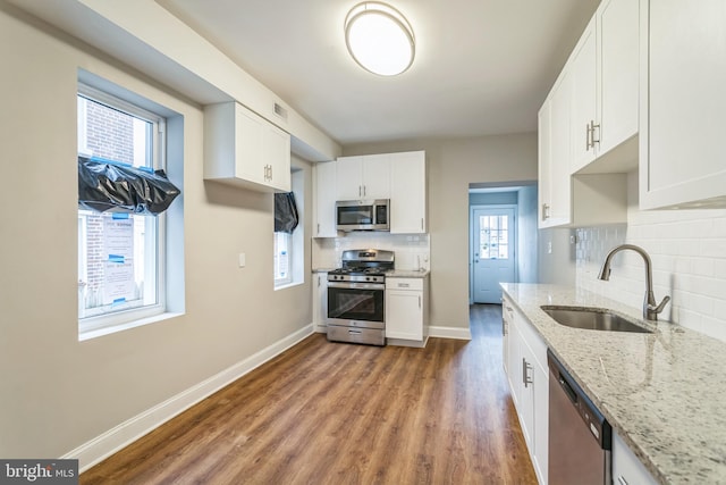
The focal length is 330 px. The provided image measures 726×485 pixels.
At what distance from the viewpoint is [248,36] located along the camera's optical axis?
7.34 feet

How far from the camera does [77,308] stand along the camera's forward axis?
181 cm

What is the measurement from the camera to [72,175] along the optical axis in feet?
5.90

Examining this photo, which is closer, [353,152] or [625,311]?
[625,311]

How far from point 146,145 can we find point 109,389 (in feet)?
5.37

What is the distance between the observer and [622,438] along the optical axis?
759 mm

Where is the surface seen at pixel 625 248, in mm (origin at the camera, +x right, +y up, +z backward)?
(1316, -28, -1669)

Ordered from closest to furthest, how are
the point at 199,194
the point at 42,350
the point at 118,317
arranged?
the point at 42,350
the point at 118,317
the point at 199,194

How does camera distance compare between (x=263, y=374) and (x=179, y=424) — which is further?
(x=263, y=374)

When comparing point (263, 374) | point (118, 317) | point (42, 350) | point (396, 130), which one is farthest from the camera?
point (396, 130)

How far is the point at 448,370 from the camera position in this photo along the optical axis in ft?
10.7

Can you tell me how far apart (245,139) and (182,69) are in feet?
2.21

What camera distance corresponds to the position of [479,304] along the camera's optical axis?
6824mm

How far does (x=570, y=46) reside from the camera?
2289 mm

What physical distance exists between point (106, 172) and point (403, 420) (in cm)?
249

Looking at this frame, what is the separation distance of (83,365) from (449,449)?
2.15m

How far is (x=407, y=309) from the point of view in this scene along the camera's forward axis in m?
3.95

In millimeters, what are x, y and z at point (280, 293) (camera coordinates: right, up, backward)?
(-936, -581, -3793)

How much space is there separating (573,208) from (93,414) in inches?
118

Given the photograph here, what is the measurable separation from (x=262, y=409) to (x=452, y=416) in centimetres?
139

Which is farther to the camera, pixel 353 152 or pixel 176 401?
pixel 353 152

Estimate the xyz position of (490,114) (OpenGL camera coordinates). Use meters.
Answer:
(1.35, 1.36, -3.53)

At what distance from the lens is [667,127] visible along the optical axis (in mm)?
1020
